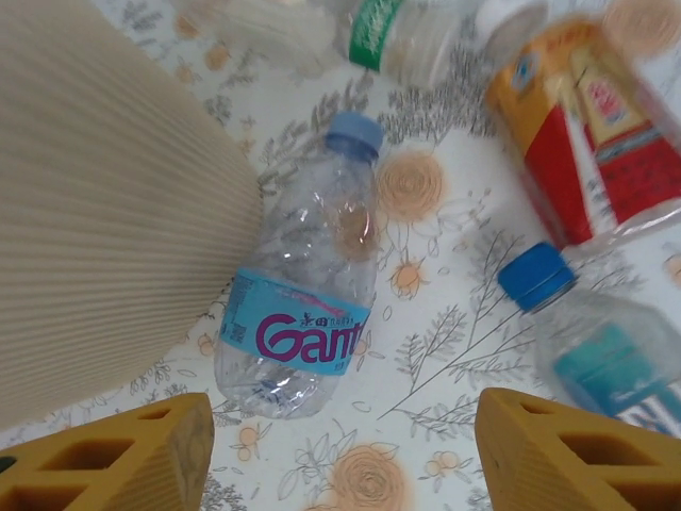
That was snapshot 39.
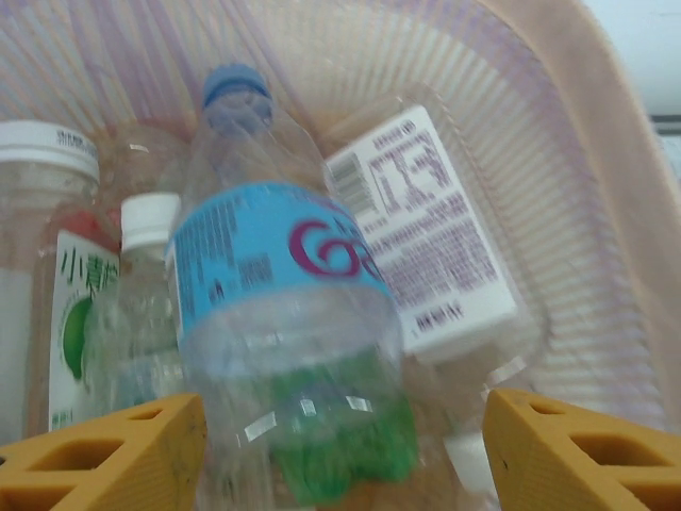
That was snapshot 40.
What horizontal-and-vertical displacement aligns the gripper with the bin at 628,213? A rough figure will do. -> Right: 0.09 m, up: 0.03 m
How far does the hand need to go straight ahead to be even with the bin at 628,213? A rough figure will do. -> About 0.05 m
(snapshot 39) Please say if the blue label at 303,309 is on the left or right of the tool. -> Left
